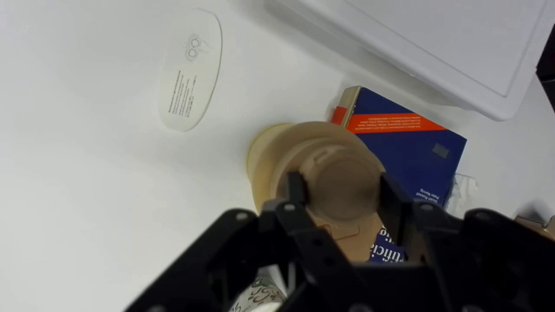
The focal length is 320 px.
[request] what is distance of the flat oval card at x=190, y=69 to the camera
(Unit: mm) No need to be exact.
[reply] The distance between the lens and the flat oval card at x=190, y=69 is 392 mm.
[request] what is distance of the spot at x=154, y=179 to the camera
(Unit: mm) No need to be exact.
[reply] The distance between the lens and the spot at x=154, y=179 is 397 mm.
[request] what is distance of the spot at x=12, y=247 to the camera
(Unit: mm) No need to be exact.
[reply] The distance between the lens and the spot at x=12, y=247 is 372 mm.
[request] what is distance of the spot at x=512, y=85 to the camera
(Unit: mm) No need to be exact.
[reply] The distance between the lens and the spot at x=512, y=85 is 359 mm.
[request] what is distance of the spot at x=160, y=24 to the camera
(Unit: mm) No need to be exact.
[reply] The distance between the lens and the spot at x=160, y=24 is 383 mm.
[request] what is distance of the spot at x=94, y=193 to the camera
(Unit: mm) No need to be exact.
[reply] The distance between the lens and the spot at x=94, y=193 is 385 mm.
